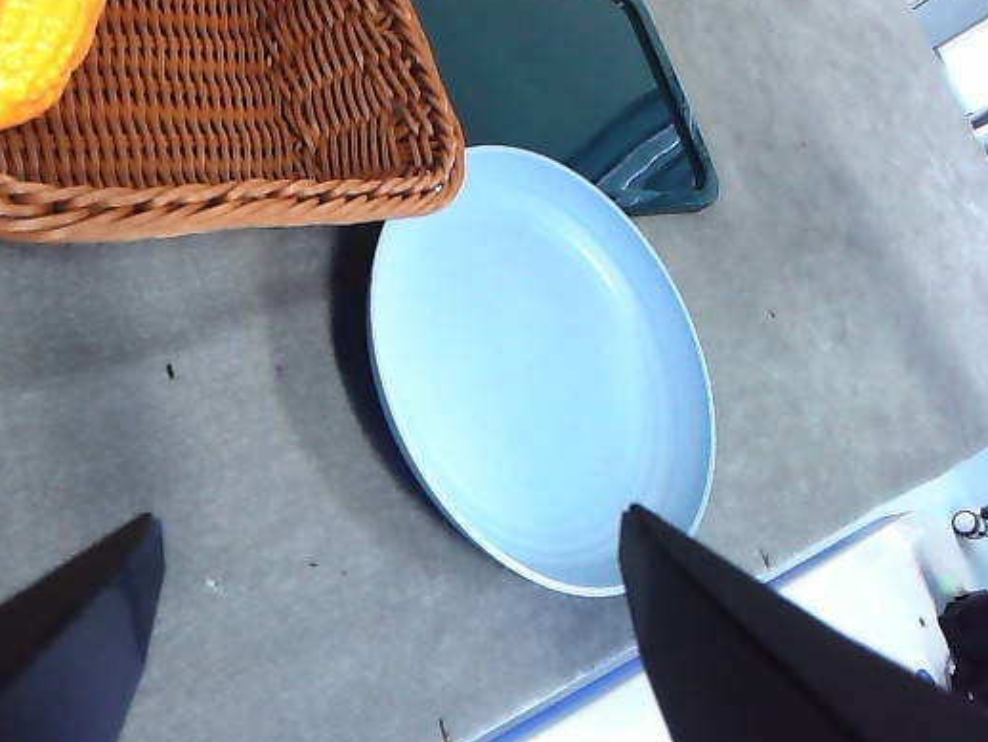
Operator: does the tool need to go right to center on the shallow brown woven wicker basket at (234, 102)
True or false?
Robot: False
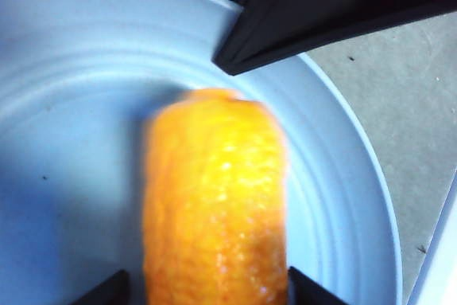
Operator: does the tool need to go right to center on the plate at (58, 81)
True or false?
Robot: False
